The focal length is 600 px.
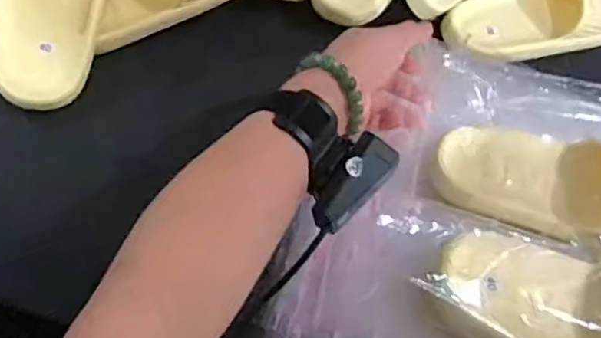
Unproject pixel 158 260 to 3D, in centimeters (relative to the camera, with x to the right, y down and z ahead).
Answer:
(-7.8, 5.1, 33.0)

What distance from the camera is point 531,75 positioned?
1.856 ft

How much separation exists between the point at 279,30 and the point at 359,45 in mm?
219

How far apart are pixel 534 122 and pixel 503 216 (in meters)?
0.102

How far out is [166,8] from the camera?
57.8 centimetres

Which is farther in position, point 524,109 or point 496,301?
point 524,109

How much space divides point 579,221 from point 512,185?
0.189 ft

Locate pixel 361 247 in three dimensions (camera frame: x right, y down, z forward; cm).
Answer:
(4.9, 6.3, 47.6)

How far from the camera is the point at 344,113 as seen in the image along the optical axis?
1.368 ft

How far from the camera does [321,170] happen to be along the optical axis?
39.2 centimetres

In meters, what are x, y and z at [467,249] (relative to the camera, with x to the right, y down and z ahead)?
(0.125, 0.060, 0.445)

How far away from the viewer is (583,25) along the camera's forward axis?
2.015ft

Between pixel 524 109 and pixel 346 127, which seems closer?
pixel 346 127

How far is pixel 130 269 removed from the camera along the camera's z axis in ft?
1.044

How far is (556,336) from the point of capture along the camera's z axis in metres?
0.432

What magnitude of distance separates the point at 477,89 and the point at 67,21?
0.375 m

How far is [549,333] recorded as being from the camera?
434mm

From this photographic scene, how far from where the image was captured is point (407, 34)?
1.570ft

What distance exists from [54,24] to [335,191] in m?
0.325

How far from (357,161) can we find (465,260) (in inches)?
4.82
